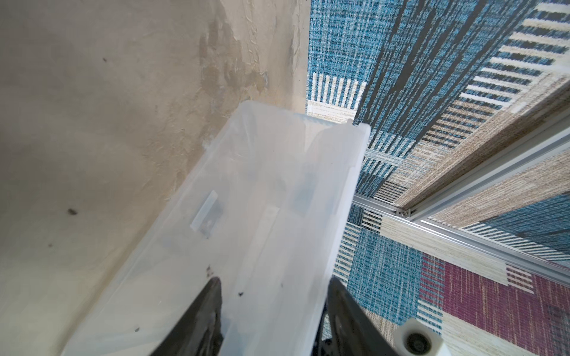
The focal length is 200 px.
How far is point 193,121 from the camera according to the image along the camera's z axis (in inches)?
5.15

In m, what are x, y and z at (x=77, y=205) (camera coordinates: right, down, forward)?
(-0.083, 0.013, 0.083)

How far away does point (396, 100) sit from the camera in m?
0.37

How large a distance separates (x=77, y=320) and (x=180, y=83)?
0.13 meters

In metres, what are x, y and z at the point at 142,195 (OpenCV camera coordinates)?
(-0.074, 0.012, 0.111)

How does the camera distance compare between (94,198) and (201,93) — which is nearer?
(94,198)

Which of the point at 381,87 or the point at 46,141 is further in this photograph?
the point at 381,87

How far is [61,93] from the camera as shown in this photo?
2.70 inches

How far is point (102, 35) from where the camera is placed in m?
0.07

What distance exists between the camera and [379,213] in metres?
0.67

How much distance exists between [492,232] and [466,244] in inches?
2.96

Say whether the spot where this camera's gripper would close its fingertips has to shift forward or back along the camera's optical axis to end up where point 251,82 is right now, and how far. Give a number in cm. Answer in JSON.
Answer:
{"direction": "forward", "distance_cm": 8.8}

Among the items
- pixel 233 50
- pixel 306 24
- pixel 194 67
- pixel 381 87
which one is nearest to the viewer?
pixel 194 67

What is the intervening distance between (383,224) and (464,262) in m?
0.23

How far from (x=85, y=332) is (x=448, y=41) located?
0.45 metres

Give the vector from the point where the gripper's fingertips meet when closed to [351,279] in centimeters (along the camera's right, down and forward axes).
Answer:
(22.8, 25.2, 50.4)

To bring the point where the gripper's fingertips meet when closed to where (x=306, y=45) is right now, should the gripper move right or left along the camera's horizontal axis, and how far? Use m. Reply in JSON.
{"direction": "right", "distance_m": 0.047}

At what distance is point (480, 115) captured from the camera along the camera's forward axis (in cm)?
33.4

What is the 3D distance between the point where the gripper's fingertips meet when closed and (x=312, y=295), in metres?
0.02

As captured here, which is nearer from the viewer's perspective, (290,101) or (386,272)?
(290,101)

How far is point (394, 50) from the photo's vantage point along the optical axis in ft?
1.02

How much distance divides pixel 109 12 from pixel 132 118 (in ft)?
0.12

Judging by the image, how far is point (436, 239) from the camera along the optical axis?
0.62 metres

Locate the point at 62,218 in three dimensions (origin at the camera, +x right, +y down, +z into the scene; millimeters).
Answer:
(-85, 17, 80)

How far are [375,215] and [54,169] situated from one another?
74.6 cm

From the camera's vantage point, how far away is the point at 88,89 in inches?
2.96

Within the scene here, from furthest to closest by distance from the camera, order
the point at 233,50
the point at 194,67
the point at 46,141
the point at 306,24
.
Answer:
the point at 306,24, the point at 233,50, the point at 194,67, the point at 46,141
